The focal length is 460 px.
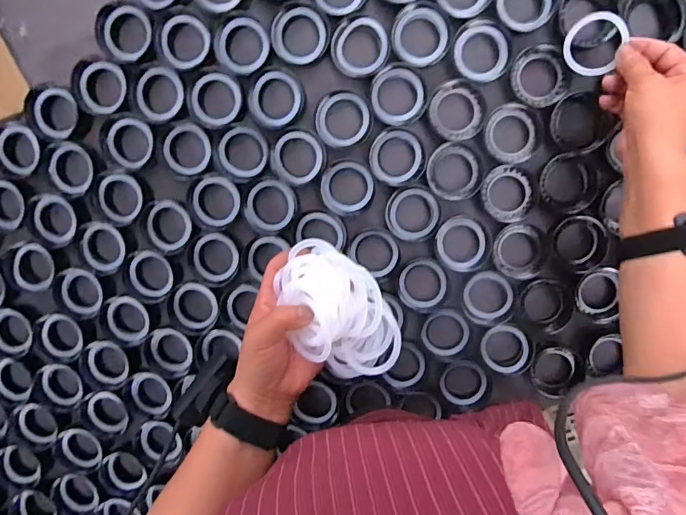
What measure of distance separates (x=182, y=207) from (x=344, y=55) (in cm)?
27.7

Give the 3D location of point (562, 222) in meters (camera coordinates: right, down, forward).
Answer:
(0.272, -0.044, 0.539)

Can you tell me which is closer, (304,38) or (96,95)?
(304,38)

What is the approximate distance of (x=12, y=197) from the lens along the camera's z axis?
2.218ft

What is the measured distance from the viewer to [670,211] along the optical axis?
14.33 inches

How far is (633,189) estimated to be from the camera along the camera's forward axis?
394 mm

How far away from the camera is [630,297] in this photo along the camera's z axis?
0.39 metres

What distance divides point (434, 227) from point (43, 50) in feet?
1.84

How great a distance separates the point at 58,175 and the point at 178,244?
7.36 inches

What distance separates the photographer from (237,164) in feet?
1.94

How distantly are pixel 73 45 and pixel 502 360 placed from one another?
700 mm

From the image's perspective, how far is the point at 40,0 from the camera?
62.0 centimetres

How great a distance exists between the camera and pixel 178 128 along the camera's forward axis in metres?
0.57

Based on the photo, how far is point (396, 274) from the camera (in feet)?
1.90

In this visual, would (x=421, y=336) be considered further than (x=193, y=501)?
Yes

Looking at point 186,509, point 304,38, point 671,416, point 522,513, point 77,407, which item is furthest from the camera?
point 77,407

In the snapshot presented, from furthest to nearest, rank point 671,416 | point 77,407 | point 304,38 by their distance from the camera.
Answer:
point 77,407
point 304,38
point 671,416

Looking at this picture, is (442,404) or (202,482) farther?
(442,404)

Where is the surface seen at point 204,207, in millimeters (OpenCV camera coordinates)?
(-178, -68, 624)

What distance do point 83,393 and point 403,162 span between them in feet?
1.84

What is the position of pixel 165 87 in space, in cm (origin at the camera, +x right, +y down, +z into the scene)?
(-22.0, -21.6, 59.6)

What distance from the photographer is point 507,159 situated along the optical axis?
0.53 meters

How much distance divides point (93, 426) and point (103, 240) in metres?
0.28
